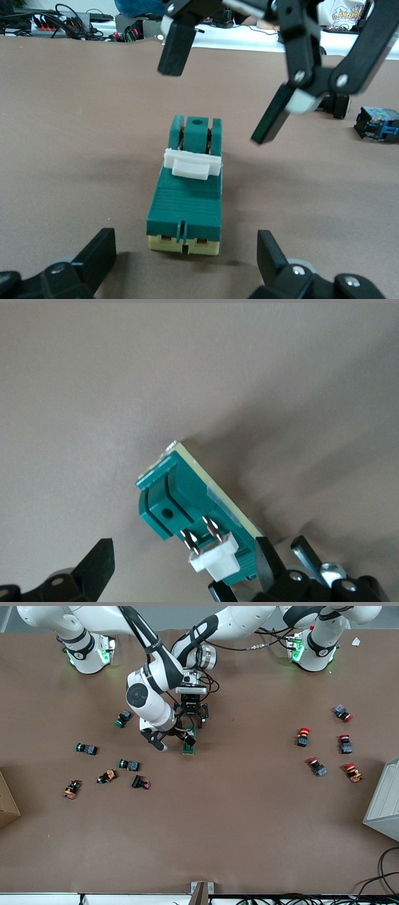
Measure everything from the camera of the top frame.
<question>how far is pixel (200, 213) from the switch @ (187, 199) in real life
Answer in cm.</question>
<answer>~1.3 cm</answer>
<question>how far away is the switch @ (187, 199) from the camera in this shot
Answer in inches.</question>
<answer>Roughly 5.9 in.</answer>
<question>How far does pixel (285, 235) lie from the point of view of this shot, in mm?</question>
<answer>It's about 167 mm away.</answer>
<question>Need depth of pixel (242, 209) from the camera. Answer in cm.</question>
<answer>Somewhere near 18.4 cm.</answer>
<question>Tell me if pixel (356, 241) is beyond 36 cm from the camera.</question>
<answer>No.</answer>
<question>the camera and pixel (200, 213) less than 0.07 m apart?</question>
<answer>No.</answer>
